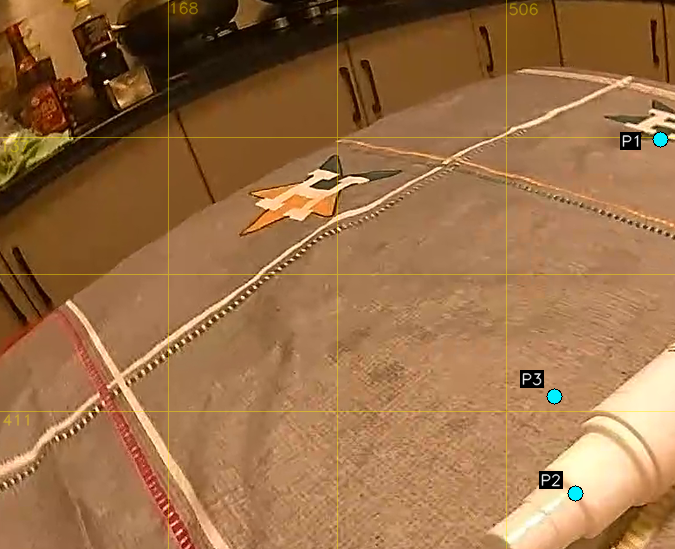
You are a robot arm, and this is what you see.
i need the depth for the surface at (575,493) 10.6 cm
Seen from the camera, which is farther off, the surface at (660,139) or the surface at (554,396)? the surface at (660,139)
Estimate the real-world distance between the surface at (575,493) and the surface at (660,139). 30.8 cm
